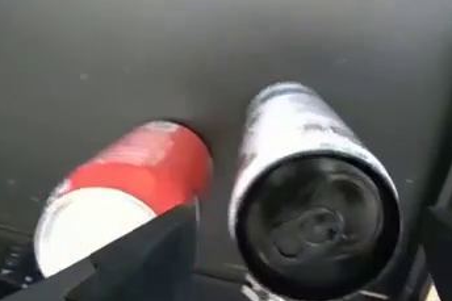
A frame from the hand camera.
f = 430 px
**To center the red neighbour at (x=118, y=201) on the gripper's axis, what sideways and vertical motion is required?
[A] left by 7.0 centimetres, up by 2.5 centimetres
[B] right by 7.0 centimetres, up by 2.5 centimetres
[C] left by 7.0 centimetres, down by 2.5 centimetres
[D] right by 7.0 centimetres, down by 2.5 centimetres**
C

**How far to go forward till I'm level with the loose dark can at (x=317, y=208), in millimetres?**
24 millimetres.

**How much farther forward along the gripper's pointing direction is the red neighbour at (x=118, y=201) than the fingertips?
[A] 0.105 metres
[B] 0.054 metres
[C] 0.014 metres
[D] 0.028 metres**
B

